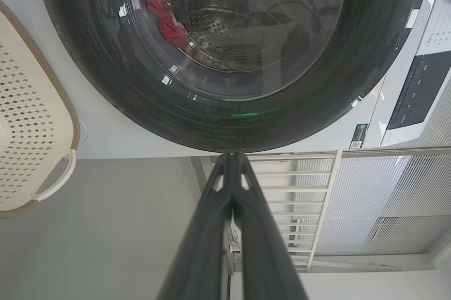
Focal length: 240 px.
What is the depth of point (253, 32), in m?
0.413
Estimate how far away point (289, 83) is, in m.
0.396
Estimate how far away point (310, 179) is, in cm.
191.3
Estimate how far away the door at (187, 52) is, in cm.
35.3
